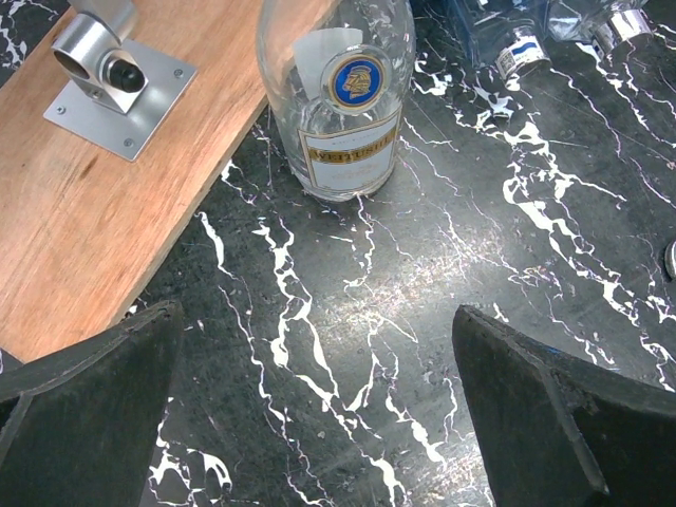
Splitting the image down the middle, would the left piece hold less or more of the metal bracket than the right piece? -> more
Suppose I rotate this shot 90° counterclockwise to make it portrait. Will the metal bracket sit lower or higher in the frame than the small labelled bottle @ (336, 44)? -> lower
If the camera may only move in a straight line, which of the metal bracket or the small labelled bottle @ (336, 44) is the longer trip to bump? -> the metal bracket
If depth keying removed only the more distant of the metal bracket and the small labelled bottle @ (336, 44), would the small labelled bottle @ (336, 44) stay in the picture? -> yes
